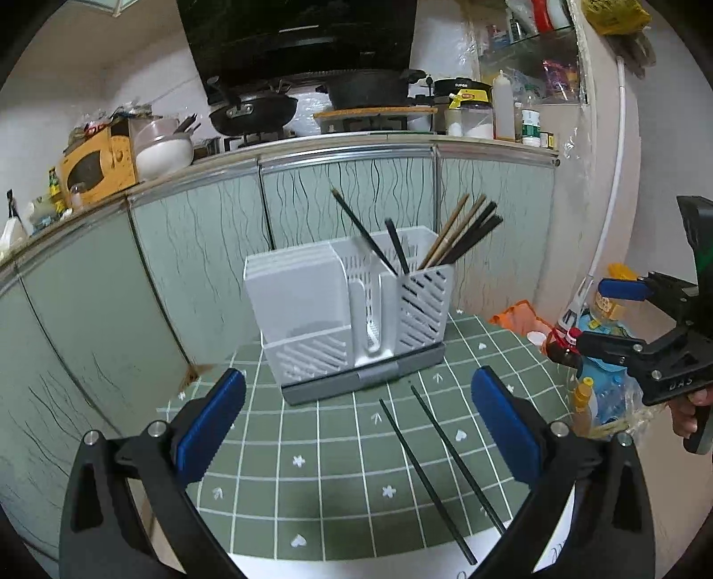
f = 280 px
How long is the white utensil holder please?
close to 9.4 inches
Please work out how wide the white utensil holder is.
Somewhere near 6.6 inches.
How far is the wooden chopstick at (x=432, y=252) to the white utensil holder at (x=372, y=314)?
The distance is about 4.0 inches.
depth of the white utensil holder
The camera is 12.6 inches from the white utensil holder.
